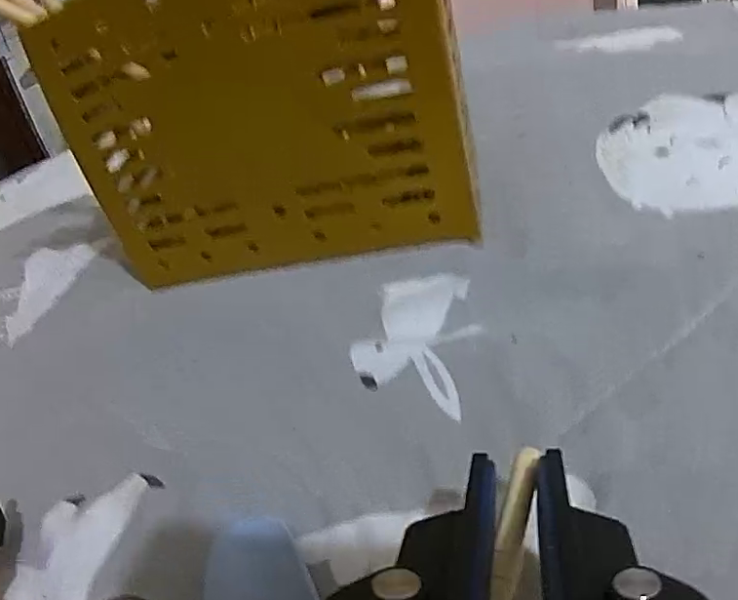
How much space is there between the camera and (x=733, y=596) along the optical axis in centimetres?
10.5

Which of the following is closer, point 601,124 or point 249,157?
point 249,157

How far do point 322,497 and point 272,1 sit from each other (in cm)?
14.5

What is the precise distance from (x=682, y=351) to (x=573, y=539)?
3.81 inches

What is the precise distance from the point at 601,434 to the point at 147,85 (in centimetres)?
18.3

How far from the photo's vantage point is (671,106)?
251mm

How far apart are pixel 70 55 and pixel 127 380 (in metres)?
0.120

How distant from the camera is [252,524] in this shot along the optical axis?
0.501 ft

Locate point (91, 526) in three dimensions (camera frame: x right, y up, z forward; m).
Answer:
(-0.095, -0.071, 0.172)

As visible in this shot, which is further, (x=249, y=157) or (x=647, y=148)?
(x=647, y=148)

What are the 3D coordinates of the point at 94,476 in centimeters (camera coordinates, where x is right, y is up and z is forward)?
(-9.8, -5.8, 18.7)

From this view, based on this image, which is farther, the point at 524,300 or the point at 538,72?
the point at 538,72

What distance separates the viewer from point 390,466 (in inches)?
6.30

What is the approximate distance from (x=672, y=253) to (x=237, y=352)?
6.11 inches

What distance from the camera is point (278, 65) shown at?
0.600 feet

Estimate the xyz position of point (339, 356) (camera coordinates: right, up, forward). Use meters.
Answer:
(-0.010, -0.018, 0.194)

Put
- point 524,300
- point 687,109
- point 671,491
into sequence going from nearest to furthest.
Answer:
point 671,491, point 524,300, point 687,109

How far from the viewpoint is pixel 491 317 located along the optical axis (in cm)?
18.7

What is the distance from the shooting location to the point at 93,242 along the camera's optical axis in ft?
0.988

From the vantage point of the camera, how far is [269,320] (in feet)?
0.715

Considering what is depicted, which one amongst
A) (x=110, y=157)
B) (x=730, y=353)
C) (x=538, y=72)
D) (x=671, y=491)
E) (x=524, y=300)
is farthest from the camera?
(x=538, y=72)

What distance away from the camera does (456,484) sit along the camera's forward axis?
15.0 cm

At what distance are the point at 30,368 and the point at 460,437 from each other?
0.650ft
